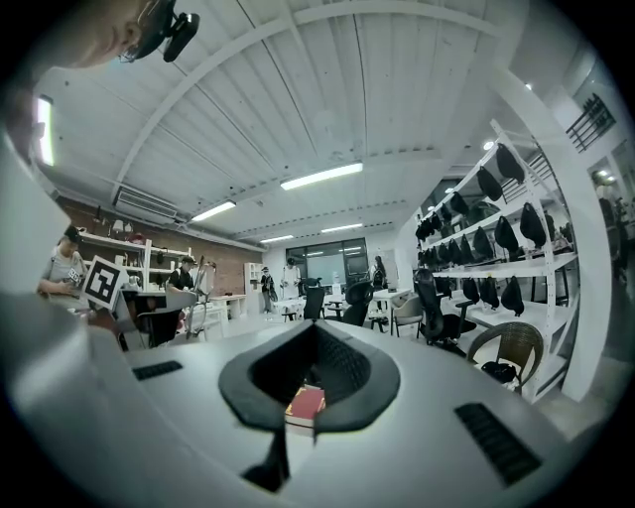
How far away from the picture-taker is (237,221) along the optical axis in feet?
12.762

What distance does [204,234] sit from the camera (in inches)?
146.16

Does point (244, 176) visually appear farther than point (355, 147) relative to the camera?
Yes

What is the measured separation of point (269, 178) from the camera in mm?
2382

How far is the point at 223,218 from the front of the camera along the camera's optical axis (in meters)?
3.598

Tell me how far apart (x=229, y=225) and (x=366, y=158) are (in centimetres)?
403.0

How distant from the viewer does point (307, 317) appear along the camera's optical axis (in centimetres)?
211.8

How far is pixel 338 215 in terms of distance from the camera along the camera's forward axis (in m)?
4.062

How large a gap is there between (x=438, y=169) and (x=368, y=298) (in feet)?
8.582

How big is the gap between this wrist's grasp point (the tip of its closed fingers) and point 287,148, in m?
2.264

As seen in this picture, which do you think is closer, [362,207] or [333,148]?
[333,148]

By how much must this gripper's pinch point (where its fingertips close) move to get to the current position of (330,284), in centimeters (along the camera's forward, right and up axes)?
(440.6, 41.8, -103.4)

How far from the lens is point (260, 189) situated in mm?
2514

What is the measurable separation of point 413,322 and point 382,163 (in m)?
2.340

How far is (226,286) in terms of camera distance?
172.54 inches

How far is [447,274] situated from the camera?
4.877 feet

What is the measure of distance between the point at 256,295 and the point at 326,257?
261.1 centimetres

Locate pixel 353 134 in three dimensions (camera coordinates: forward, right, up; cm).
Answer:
(164.1, 47.0, 148.6)

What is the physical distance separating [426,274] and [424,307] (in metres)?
0.404

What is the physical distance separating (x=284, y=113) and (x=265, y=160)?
802 mm

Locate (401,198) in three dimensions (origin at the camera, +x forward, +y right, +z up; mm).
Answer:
(3431, 2137, 1275)

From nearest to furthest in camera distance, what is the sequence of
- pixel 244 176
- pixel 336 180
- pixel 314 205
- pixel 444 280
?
pixel 444 280, pixel 244 176, pixel 336 180, pixel 314 205

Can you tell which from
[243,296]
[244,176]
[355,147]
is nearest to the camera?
[355,147]

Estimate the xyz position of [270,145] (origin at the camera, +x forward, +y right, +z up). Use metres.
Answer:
(1.717, -0.627, 1.379)

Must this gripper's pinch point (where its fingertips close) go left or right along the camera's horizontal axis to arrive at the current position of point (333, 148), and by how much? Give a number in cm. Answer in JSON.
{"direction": "right", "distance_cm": 23.8}

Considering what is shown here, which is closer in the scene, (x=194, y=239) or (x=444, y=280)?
(x=444, y=280)

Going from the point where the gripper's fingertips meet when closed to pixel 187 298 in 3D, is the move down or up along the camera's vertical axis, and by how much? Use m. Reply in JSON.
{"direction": "down", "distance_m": 0.029}
